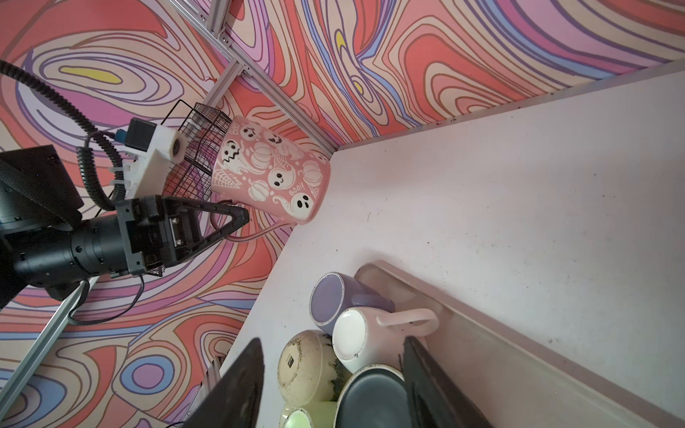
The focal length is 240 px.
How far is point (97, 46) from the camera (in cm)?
53.9
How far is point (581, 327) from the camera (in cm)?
21.5
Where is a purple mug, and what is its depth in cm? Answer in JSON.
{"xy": [339, 293], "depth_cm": 33.4}
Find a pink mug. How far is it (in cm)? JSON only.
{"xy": [267, 174], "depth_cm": 24.5}
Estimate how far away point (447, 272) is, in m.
0.33
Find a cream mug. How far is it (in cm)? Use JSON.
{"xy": [369, 332], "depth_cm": 25.2}
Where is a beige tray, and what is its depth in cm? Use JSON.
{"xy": [524, 394], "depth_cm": 21.8}
